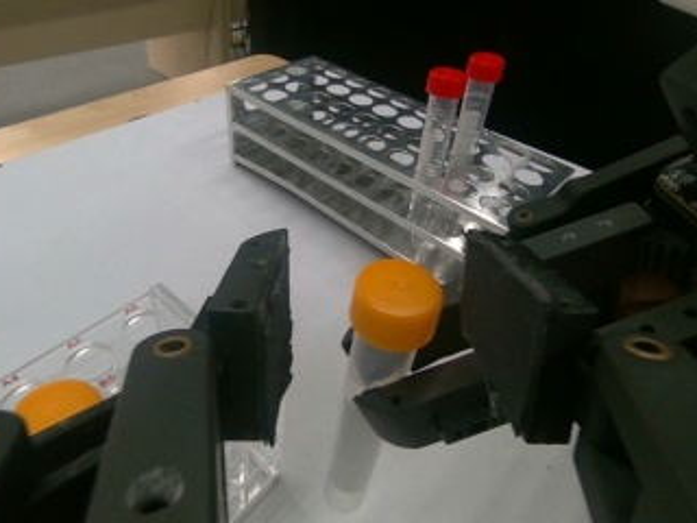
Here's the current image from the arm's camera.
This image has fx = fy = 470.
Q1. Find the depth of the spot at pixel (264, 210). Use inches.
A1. 14.6in

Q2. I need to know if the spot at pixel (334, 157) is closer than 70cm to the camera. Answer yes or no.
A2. yes

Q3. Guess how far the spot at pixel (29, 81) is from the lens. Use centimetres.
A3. 195.7cm

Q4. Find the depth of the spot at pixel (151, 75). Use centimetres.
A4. 214.5cm

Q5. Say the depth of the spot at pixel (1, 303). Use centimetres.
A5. 27.3cm

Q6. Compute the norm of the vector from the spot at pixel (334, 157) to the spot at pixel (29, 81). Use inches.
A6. 87.1in

